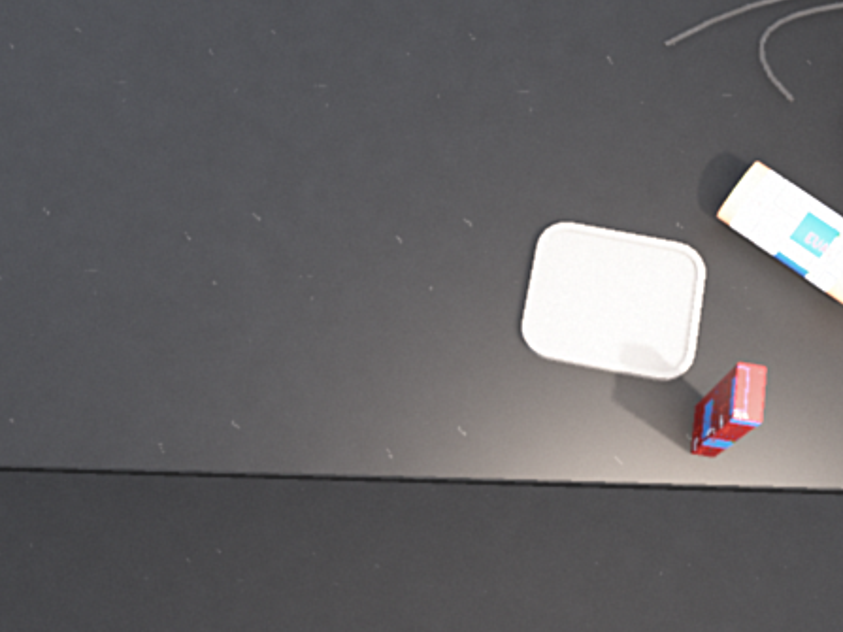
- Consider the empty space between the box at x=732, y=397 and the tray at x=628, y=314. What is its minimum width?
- about 3.1cm
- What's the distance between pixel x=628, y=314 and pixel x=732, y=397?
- about 19.4cm
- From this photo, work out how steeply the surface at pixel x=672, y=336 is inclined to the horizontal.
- about 0 degrees
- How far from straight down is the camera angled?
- about 18 degrees
